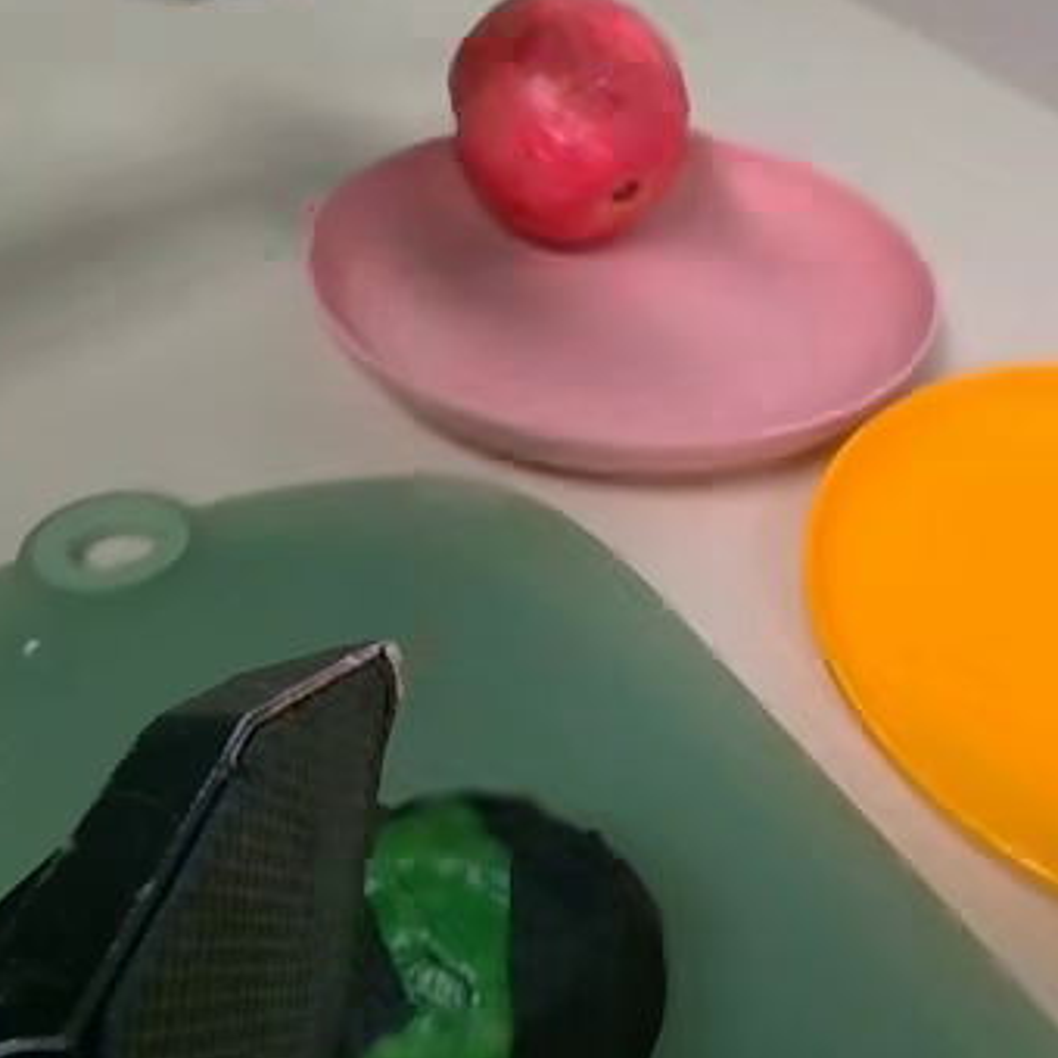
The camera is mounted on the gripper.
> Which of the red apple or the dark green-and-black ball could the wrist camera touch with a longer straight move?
The red apple.
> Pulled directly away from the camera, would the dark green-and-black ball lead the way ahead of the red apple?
No.
